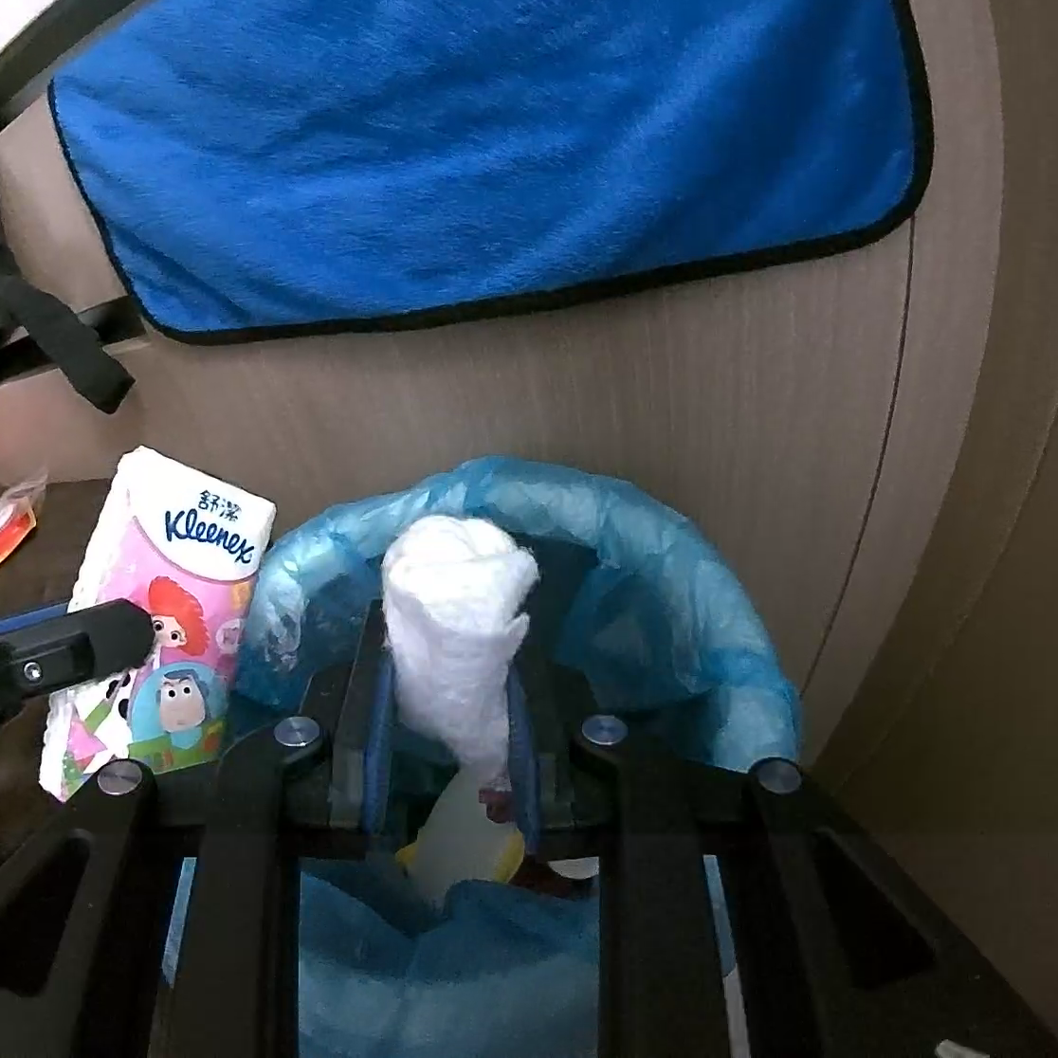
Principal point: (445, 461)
Q: Roughly where is the crumpled white tissue relative to the camera, in centimetres? Use x right, y down, z forward for the axes and give x, y, z.
A: (0.2, 2.8, 9.6)
Q: Report x, y, z in centimetres for the pack, relative to the camera, with axes x right, y down, z forward.
A: (-8.1, 4.3, 15.9)
